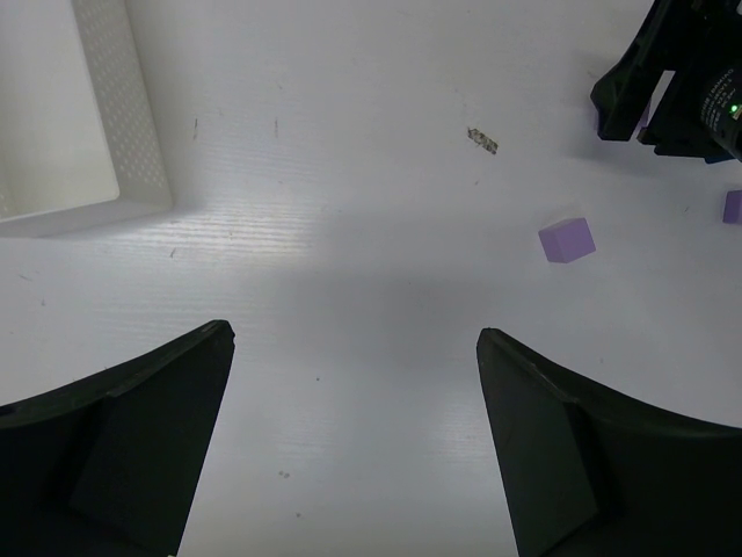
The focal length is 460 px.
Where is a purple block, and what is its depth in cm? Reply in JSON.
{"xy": [567, 240], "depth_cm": 37.6}
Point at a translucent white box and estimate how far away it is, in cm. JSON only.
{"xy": [70, 128], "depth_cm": 35.4}
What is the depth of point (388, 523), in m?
0.412
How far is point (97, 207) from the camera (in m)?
0.287
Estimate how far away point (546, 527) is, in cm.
9.2
